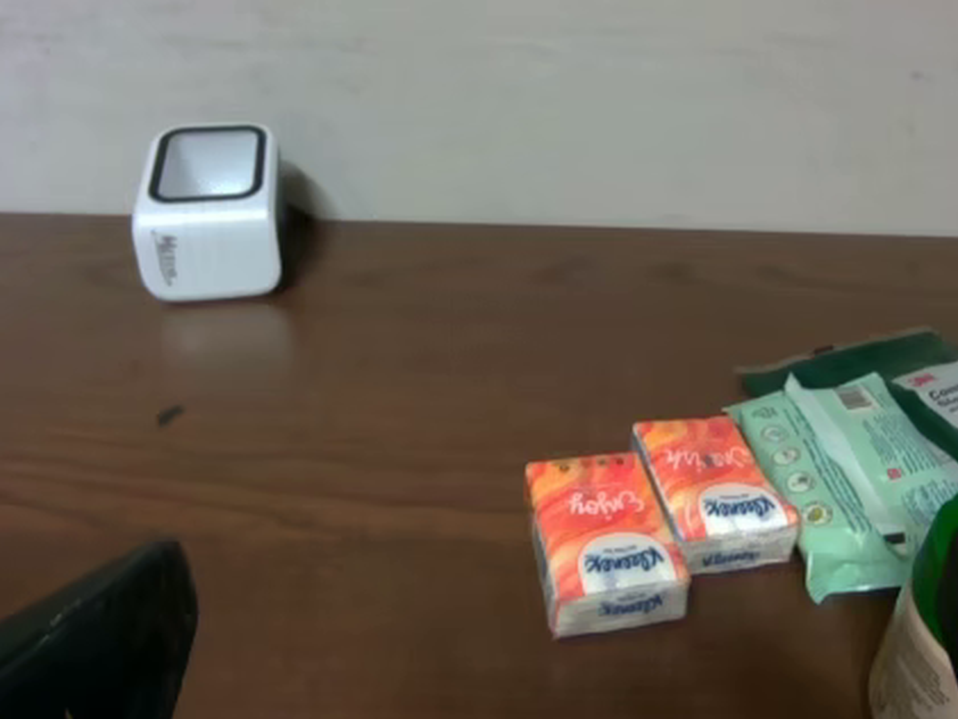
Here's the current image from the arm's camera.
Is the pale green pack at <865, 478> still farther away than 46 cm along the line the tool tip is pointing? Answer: No.
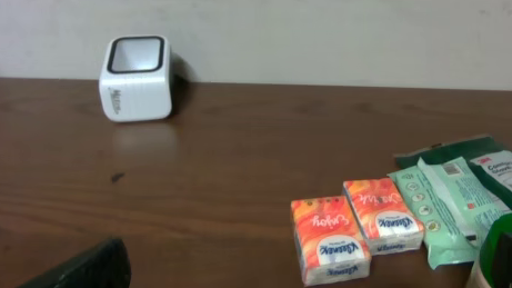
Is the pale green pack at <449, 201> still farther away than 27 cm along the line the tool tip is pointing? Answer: No.
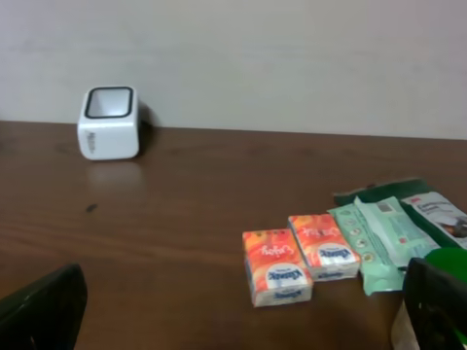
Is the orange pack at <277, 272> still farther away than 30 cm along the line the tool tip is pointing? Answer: No.
